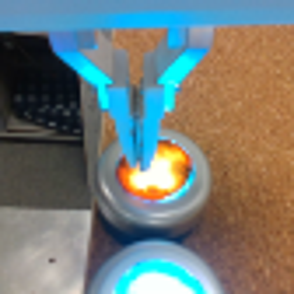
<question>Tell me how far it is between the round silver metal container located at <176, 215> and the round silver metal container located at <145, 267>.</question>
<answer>3.5 cm</answer>
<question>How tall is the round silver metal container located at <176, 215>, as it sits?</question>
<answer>3.9 cm</answer>
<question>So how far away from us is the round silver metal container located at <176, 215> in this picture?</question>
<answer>19.9 cm</answer>
